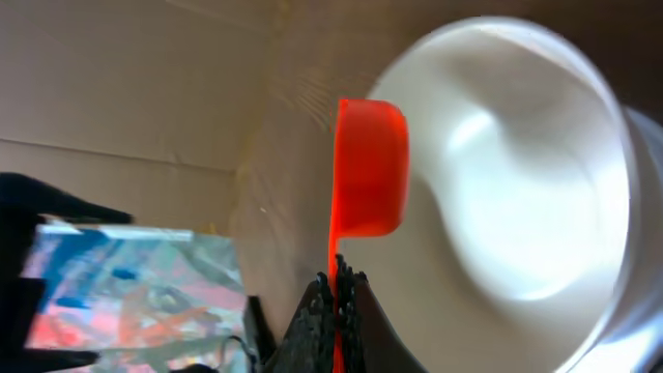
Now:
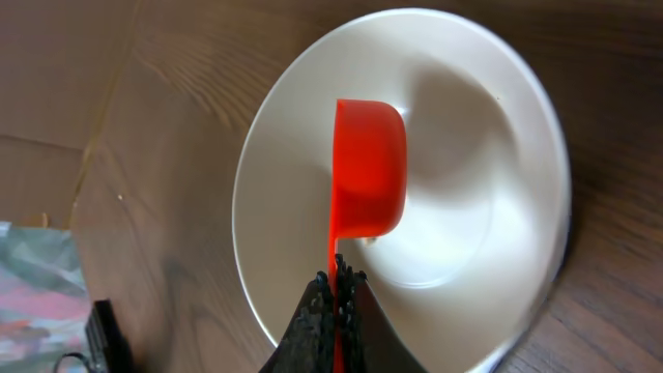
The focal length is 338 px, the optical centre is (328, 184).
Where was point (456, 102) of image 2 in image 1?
[549, 102]
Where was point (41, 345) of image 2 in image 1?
[216, 328]
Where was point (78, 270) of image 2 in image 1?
[237, 270]
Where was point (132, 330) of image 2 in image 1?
[274, 321]
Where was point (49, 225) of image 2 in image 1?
[216, 232]
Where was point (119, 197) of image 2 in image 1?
[262, 210]
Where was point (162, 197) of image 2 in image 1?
[293, 208]
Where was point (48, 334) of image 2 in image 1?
[220, 319]
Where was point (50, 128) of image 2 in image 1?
[214, 156]
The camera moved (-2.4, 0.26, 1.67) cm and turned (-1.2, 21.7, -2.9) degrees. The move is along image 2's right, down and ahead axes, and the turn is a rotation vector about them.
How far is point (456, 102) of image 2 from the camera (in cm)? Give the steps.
In image 1: (549, 102)
Lens distortion: small
Corrected for the turn = (549, 102) rotated by (1.2, -21.7, 2.9) degrees = (401, 114)
Parallax in x = 401 - 456 = -55 px
Pixels from centre = 401 - 328 = 73 px
Depth = (focal length · move right - pixels from centre · move ahead) / parallax = (338 · (-2.4) - 73 · 1.67) / (-55) = (-811.2 - 121.91) / (-55) = -933.11 / (-55) = 17.0 cm
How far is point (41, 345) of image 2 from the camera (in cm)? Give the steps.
In image 1: (216, 328)
Lens distortion: small
Corrected for the turn = (216, 328) rotated by (1.2, -21.7, 2.9) degrees = (37, 343)
Parallax in x = 37 - 41 = -4 px, too small to triangulate
Depth ≈ 91.8 cm
